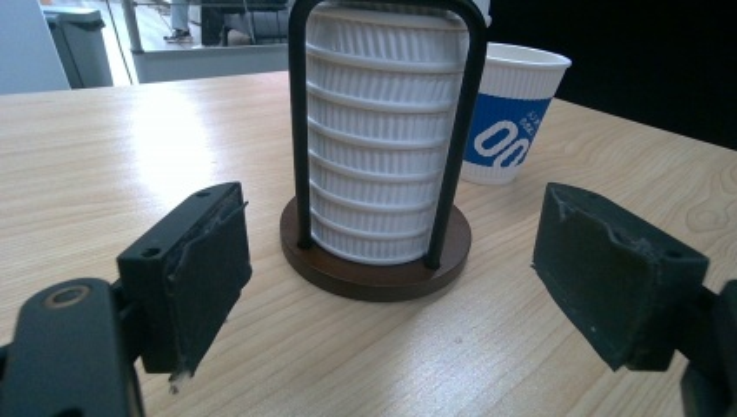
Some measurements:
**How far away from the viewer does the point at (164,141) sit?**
312 mm

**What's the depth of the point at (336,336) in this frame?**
160 mm

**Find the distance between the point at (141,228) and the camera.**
213 mm

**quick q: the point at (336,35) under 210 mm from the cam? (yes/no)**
yes

